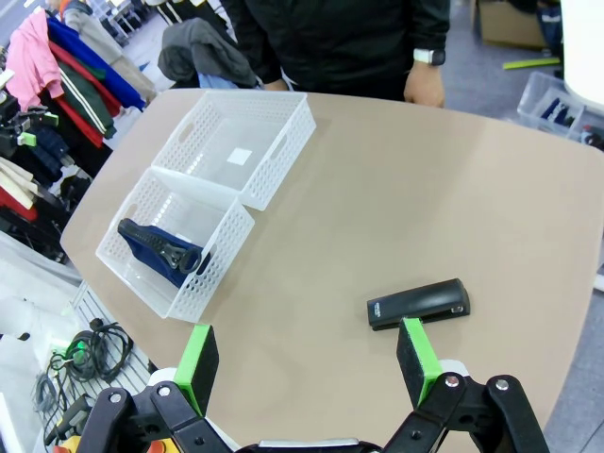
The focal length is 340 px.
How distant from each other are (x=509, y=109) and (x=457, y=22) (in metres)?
0.999

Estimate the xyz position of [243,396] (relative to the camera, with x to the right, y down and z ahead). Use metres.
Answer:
(-0.080, 0.224, 0.428)

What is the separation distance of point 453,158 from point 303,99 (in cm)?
26.1

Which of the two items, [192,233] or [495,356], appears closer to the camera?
[495,356]

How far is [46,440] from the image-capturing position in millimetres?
647

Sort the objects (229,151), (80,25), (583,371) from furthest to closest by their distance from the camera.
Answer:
(80,25), (583,371), (229,151)

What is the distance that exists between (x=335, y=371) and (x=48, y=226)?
2.746 meters

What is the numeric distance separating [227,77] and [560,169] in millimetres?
2045

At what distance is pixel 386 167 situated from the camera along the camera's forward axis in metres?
0.505

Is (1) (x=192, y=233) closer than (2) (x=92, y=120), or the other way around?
(1) (x=192, y=233)

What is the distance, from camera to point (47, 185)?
62.97 inches

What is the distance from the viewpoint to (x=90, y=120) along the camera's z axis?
1.591 m

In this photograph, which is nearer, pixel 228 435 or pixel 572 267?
pixel 572 267

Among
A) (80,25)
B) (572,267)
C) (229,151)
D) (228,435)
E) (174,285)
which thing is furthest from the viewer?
(80,25)

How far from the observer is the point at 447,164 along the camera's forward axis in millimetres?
463

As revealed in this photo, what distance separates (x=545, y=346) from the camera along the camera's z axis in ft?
0.997

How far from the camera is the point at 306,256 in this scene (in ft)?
1.616

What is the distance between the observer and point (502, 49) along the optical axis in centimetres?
167.8

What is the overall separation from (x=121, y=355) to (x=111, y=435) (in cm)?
81.0

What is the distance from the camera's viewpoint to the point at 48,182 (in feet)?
5.212

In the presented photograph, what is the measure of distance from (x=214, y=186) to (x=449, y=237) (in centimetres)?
36.1

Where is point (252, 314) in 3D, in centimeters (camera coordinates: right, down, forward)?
(-7.3, 11.9, 48.4)

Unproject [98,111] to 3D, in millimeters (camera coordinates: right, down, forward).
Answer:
(-1138, -675, 1591)
